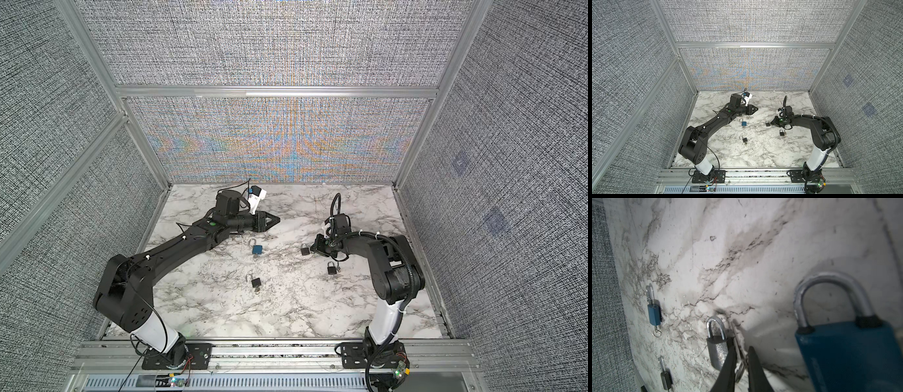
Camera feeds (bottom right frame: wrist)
the grey padlock at x=717, y=352 side relative to gripper (left/right):
Left
viewer distance to the grey padlock at x=717, y=352:
4.2in
